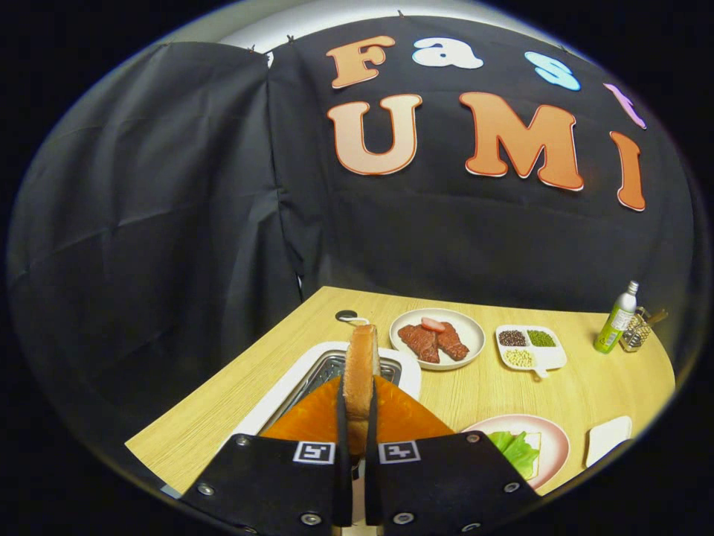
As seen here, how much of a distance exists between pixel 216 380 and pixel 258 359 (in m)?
0.105

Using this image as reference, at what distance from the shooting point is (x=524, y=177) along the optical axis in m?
0.514

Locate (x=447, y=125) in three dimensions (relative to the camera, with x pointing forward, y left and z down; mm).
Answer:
(554, -258, -476)

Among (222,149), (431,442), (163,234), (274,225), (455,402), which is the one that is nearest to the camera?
(431,442)

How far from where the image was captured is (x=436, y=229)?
2.340 feet

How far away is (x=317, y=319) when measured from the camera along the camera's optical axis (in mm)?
594

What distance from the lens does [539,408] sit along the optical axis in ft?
0.836

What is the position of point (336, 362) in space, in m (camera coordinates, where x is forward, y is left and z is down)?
(0.239, 0.022, 0.114)

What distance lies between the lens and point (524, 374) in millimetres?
348

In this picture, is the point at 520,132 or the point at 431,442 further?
the point at 520,132

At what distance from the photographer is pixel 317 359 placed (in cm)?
23.1

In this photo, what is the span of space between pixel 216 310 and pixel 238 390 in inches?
18.85

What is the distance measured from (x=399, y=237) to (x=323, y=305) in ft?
1.152

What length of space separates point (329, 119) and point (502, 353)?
0.943 m

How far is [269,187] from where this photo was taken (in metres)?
0.817

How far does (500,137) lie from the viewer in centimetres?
49.6

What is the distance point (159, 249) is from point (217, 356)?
1.599 feet

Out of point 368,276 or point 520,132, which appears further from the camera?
point 368,276

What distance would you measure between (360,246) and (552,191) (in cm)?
68.4

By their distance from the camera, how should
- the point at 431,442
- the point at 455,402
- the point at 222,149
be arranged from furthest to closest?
the point at 222,149 → the point at 455,402 → the point at 431,442

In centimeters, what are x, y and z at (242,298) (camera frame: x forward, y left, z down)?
(80.9, 41.3, 12.1)

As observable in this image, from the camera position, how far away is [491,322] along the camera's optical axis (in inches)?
21.13

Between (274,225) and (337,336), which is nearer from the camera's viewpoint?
(337,336)
